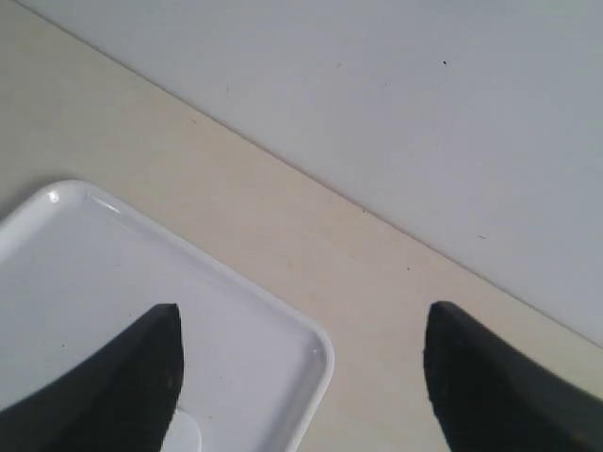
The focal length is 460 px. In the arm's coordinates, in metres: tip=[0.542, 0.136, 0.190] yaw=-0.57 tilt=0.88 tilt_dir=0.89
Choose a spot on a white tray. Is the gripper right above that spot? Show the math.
White tray: at (87, 263)
Where the gripper would land: (248, 420)
Gap right in the image: about -0.125 m
Gap up in the image: about 0.103 m
Image right, in the arm's axes = (cos(yaw), sin(yaw)) = (cos(-0.57), sin(-0.57)) = (0.842, -0.540)
Image up, in the arm's axes = (-sin(yaw), cos(yaw)) = (0.540, 0.842)
Move = gap right * image right + gap up * image up = -0.125 * (0.842, -0.540) + 0.103 * (0.540, 0.842) = (-0.050, 0.154) m
Target = tip + move = (0.542, 0.136) + (-0.050, 0.154) = (0.492, 0.290) m
Length of the move = sqrt((-0.050)^2 + 0.154^2) = 0.162 m
Lined up (within 0.02 m)? 0.162 >= 0.02, so no
